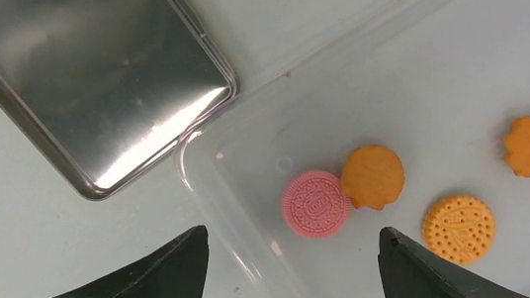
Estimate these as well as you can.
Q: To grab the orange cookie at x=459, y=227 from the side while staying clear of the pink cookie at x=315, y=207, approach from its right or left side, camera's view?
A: right
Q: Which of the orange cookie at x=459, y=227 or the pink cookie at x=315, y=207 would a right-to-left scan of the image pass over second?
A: the pink cookie
